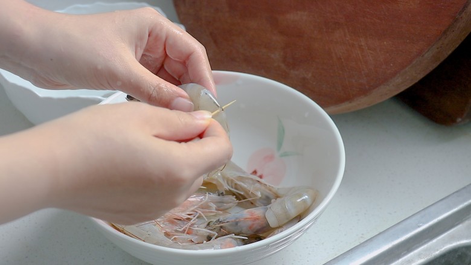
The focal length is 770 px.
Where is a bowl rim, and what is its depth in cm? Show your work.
Location: (276, 236)
Edge pixels: (148, 247), (338, 133)
Apparent span = √((338 − 148)² + (247 − 133)²) = 222 px
Real span ≈ 17.0 cm
Depth = focal length × real span ÷ apparent span = 770 × 17.0 ÷ 222 = 59.0 cm
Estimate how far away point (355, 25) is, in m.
0.735
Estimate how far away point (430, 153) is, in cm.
79.1
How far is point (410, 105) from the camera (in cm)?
85.1
